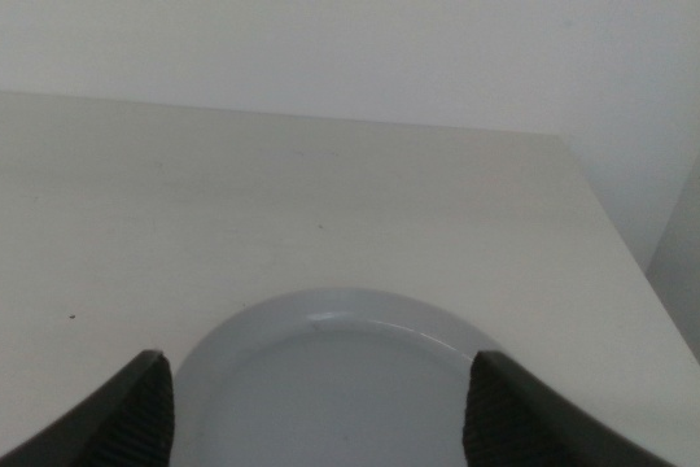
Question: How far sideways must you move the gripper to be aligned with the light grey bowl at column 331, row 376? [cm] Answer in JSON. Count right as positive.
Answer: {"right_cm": 1.5}

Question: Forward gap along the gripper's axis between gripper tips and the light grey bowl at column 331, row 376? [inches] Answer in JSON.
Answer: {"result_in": 6.5}

